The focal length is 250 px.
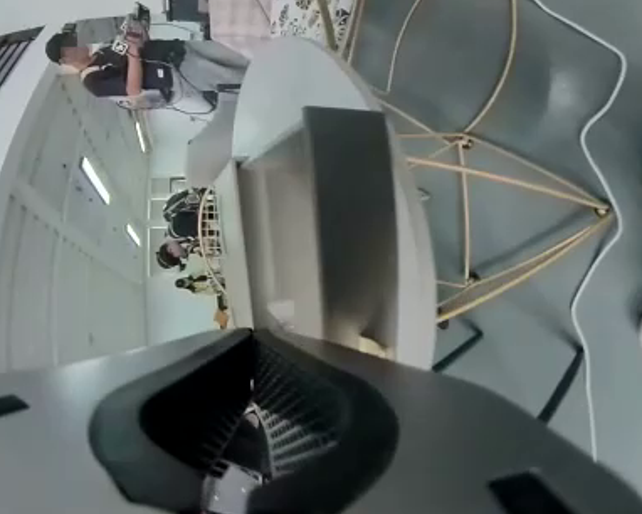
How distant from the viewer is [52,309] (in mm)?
1881

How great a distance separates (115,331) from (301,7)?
5.462 metres

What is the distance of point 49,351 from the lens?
5.968 ft

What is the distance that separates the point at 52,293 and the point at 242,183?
10.965 feet

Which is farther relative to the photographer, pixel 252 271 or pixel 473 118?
pixel 473 118

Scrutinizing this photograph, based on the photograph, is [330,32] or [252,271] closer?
[252,271]

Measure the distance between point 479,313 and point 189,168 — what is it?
1134mm

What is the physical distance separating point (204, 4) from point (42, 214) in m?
2.850

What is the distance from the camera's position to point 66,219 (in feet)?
6.935

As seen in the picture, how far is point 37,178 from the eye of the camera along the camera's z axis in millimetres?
1611

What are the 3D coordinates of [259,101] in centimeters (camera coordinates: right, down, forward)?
(-7.3, -20.1, 28.3)

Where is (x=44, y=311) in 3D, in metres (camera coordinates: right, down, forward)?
(-2.931, 0.791, 1.804)

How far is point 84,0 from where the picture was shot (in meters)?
1.154

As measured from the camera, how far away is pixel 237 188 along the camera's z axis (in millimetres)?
206

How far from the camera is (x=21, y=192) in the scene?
127.4 centimetres

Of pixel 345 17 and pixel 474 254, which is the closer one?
pixel 345 17

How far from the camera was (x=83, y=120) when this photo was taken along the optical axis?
2.379m

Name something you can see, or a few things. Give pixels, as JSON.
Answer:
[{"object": "box", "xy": [336, 227]}]
